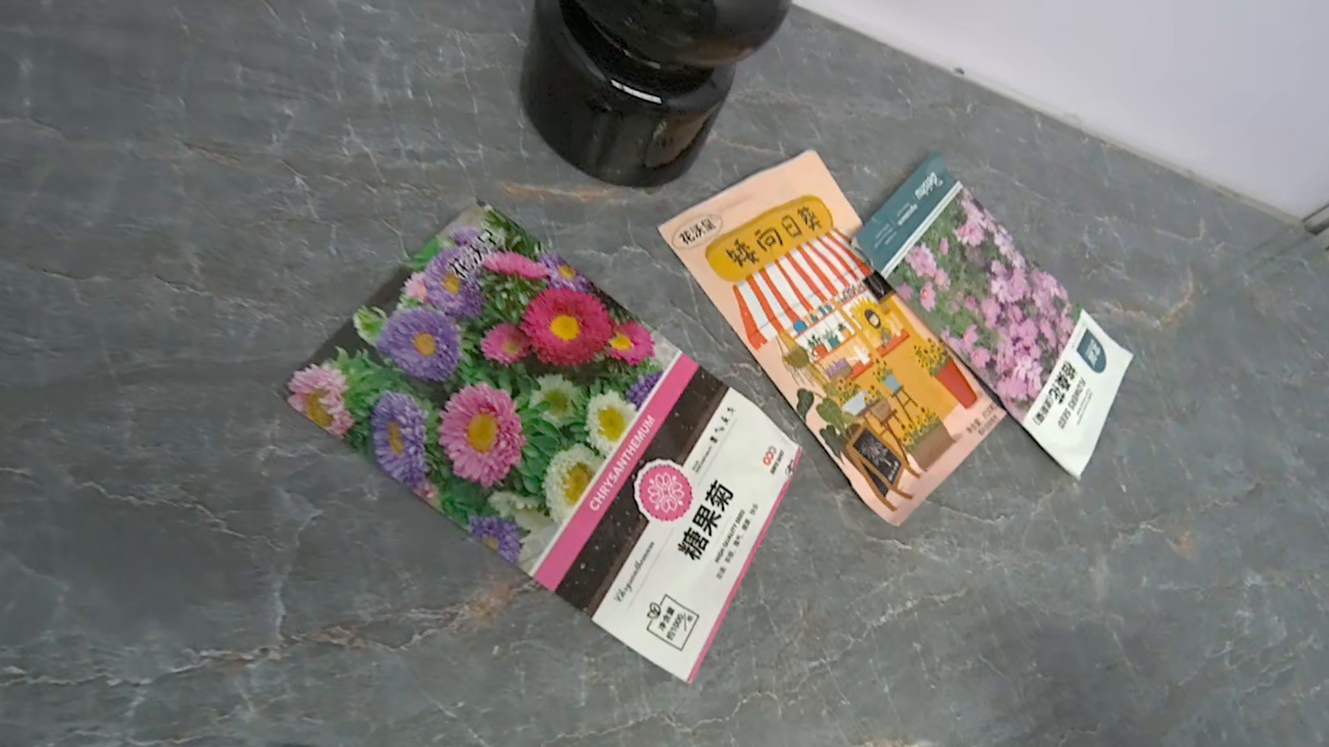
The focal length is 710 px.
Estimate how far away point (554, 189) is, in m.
0.319
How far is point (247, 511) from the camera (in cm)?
22.5
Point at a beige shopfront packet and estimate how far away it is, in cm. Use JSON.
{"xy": [836, 344], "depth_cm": 34.6}
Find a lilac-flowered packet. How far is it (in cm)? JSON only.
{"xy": [998, 313], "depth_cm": 40.3}
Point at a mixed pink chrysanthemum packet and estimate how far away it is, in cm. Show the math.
Position in the image: (543, 431)
Edges: (375, 295), (750, 562)
Apparent size = √((750 − 375)² + (562 − 295)²) = 460 px
True size ≈ 17.3 cm
Distance from the camera = focal length × true size / apparent size = 710 × 17.3 / 460 = 26.7 cm
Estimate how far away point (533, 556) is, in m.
0.255
